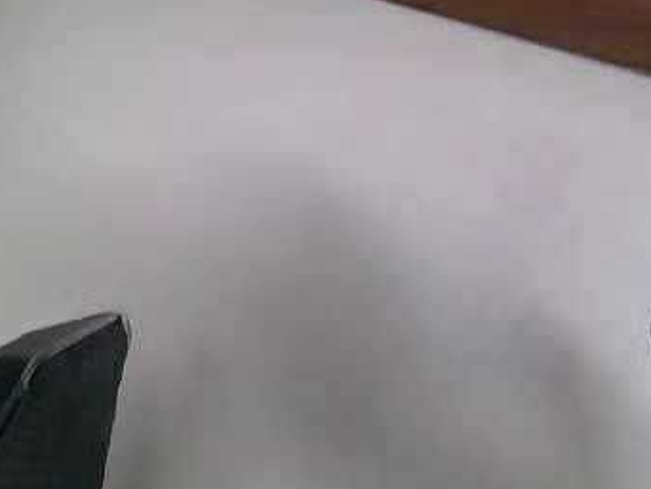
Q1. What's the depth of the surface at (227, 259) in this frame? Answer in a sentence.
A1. The surface at (227, 259) appears at a camera distance of 15.5 cm.

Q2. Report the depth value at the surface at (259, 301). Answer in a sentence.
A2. The photo places the surface at (259, 301) at a depth of 15.0 cm.

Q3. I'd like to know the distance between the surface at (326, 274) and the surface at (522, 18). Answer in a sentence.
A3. Taking depth into account, the surface at (326, 274) and the surface at (522, 18) are 10.4 cm apart.

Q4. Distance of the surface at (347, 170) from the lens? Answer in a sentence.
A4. Seen from the camera, the surface at (347, 170) lies at a depth of 17.8 cm.

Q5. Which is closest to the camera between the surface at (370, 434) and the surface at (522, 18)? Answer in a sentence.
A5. In this photo, of the surface at (370, 434) and the surface at (522, 18), the one closer to the camera is the surface at (370, 434).

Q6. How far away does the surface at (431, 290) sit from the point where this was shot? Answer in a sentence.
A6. Looking through the camera, the surface at (431, 290) is about 16.0 cm away.

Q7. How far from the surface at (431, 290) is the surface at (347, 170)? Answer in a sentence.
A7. Taking depth into account, the surface at (347, 170) and the surface at (431, 290) are 3.7 cm apart.

